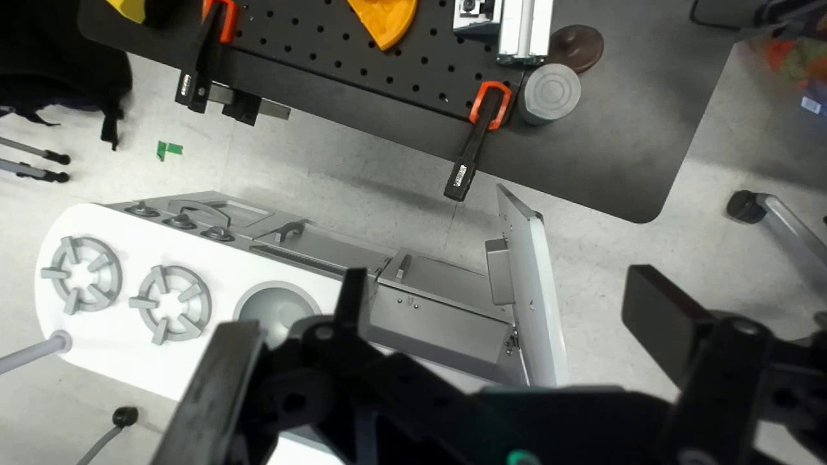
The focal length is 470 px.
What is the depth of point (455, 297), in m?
0.916
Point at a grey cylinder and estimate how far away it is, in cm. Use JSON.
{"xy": [550, 93], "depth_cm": 37.6}
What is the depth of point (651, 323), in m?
0.145
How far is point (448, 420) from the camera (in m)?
0.079
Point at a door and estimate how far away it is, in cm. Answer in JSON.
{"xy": [539, 290], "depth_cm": 33.9}
